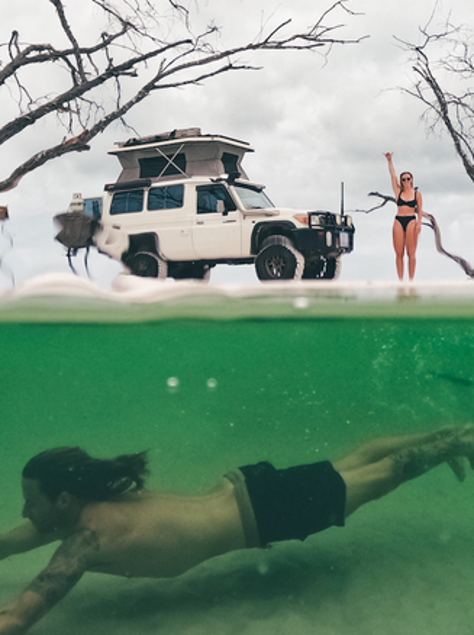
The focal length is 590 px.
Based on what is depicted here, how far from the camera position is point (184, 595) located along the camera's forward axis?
5.91 m

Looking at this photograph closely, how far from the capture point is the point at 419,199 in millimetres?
11291

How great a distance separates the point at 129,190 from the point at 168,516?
36.0 ft

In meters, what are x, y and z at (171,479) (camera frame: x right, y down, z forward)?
(-1.69, 4.19, 15.38)

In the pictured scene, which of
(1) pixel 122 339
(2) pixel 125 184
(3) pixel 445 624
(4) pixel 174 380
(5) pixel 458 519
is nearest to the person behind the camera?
(3) pixel 445 624

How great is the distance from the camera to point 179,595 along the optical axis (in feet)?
19.4

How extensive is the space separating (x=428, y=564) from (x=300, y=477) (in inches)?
98.5

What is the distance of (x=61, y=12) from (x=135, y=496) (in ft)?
54.7

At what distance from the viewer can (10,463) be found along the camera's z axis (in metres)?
22.9

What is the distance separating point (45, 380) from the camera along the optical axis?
1798 cm

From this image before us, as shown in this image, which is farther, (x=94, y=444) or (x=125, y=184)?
(x=94, y=444)

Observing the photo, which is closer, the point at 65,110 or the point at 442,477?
the point at 442,477

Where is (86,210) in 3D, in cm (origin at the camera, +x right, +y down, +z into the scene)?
(-388, -274, 1529)

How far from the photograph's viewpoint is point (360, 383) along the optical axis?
19019mm

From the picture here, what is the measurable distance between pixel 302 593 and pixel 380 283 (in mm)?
5016

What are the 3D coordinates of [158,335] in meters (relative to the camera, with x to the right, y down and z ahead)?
(-1.57, 0.36, 11.89)

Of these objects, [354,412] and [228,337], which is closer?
[228,337]

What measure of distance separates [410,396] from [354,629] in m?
14.7

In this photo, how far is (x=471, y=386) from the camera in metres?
17.2

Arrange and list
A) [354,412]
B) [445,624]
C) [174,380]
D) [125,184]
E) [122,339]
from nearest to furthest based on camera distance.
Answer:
[445,624]
[122,339]
[125,184]
[174,380]
[354,412]

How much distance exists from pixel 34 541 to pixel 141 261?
963 centimetres

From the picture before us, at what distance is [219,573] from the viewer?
642 cm

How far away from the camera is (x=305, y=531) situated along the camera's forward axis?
529 centimetres
